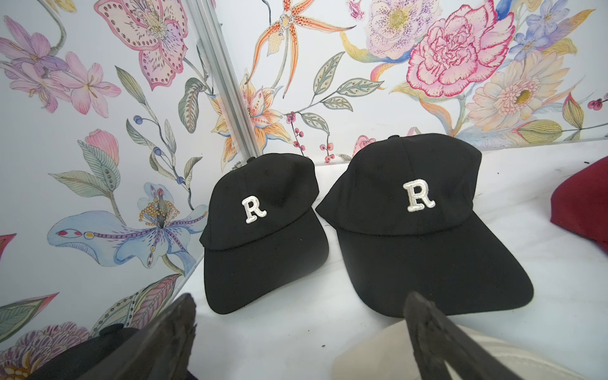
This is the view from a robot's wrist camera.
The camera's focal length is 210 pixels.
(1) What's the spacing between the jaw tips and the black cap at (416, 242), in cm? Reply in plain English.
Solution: About 17.8 cm straight-line.
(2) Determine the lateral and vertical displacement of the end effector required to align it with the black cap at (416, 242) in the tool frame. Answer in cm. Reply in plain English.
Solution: Move 12.2 cm right and 6.3 cm down.
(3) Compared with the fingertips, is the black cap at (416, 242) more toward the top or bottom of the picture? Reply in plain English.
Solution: The black cap at (416, 242) is closer to the top edge than the fingertips.
